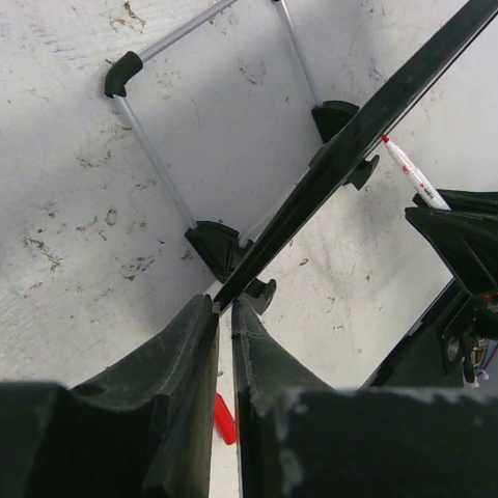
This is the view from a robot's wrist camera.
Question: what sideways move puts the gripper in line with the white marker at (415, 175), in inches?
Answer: Right by 5.0 inches.

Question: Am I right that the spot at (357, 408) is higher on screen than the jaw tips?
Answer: No.

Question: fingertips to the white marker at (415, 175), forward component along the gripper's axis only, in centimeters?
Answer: ~15.8 centimeters.

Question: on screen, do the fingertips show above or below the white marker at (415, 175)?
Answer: Below.

